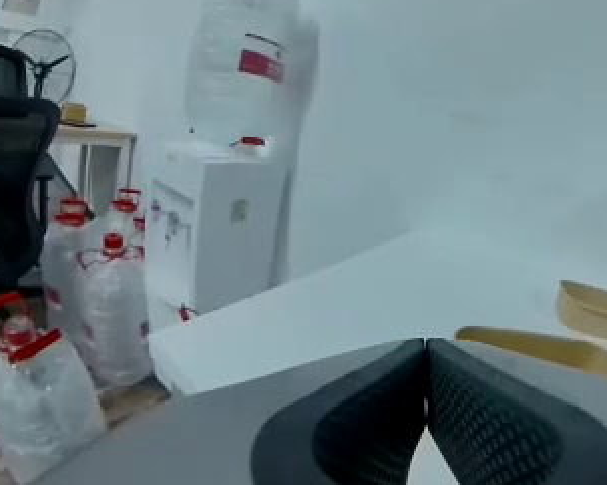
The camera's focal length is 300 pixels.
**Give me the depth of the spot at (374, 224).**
Around 30.7 inches.

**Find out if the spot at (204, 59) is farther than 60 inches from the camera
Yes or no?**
No.

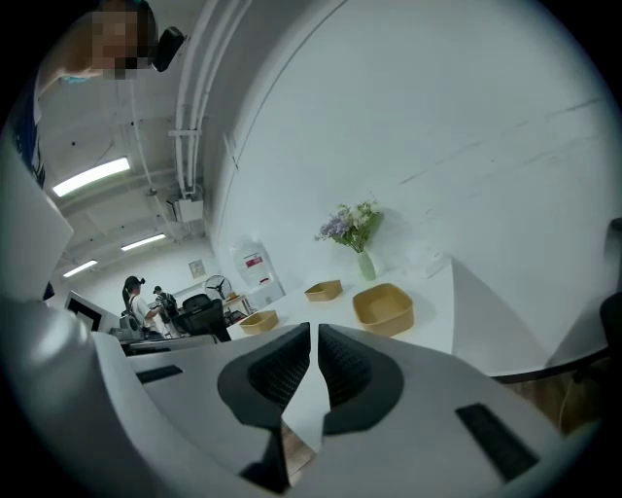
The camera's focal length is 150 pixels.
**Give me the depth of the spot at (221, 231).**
Around 108.7 inches.

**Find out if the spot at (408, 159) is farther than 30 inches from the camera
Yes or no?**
No.

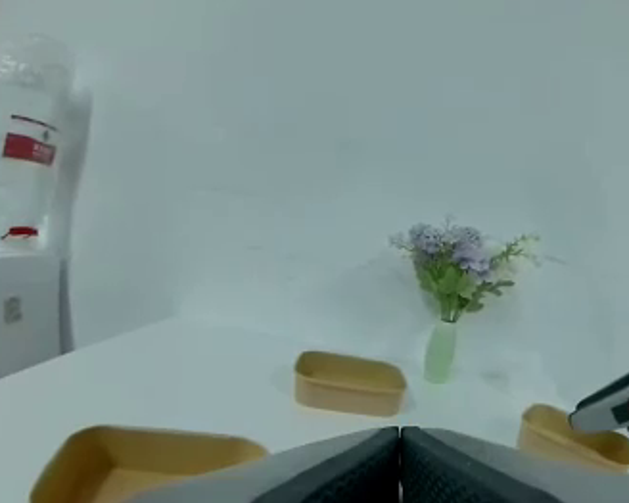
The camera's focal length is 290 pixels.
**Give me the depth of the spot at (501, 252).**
Around 17.4 inches.

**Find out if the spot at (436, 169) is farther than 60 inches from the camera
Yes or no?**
No.

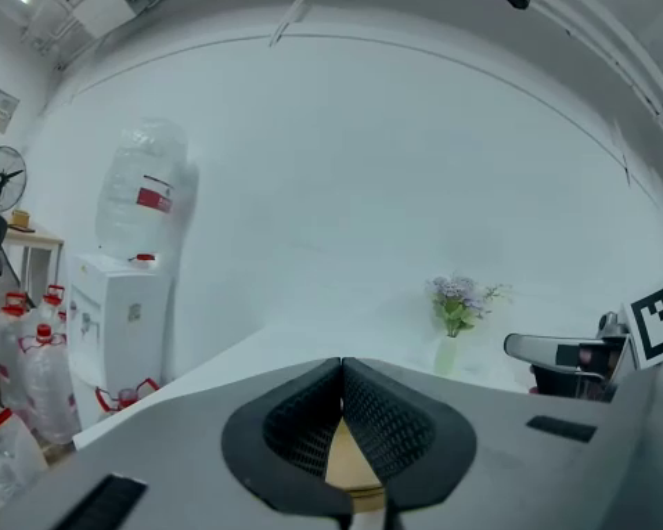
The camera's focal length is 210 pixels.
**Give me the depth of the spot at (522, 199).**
Around 25.9 inches.

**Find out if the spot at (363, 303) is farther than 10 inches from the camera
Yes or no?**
Yes.

